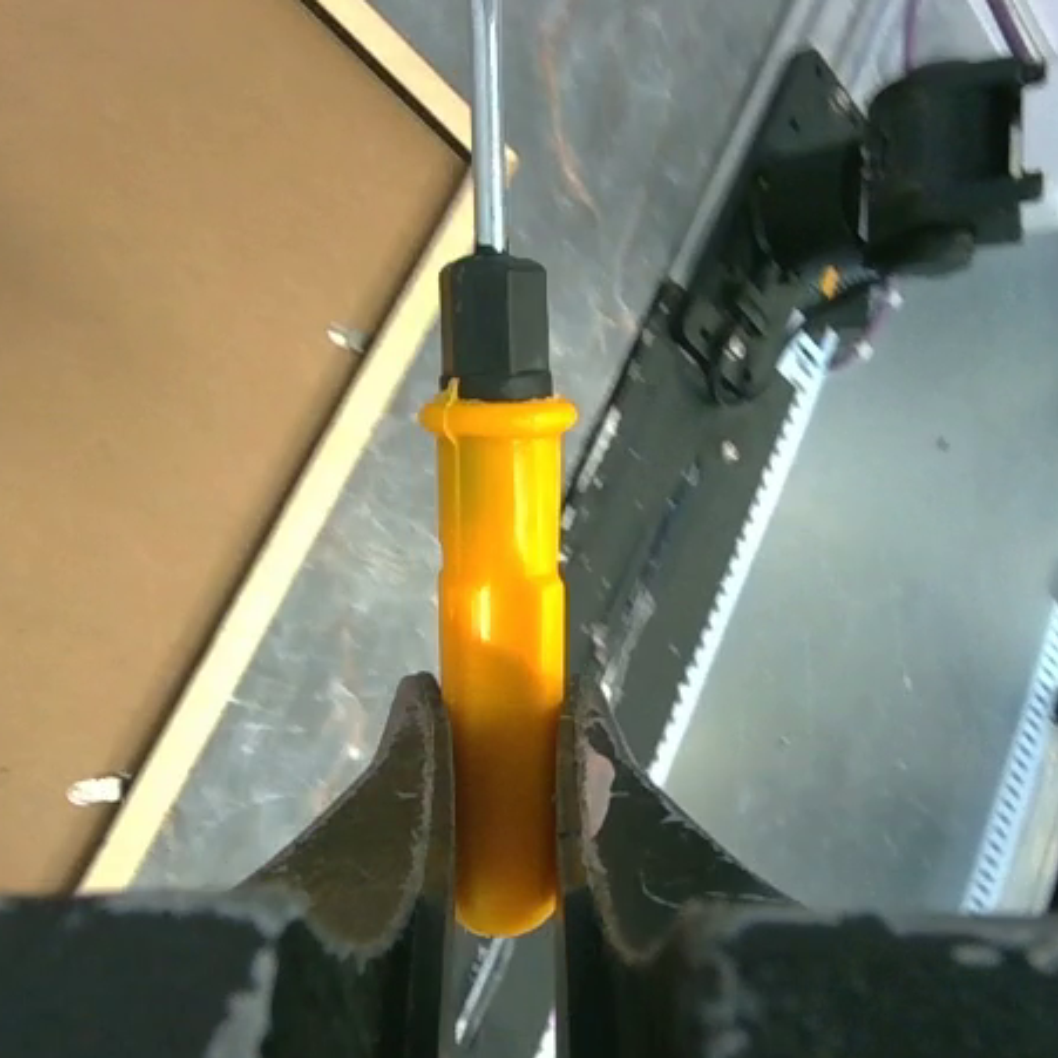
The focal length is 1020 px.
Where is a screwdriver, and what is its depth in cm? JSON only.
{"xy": [498, 421], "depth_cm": 12.1}
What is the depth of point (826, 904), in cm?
61.2
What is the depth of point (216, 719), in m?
0.387
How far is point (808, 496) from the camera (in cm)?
59.1
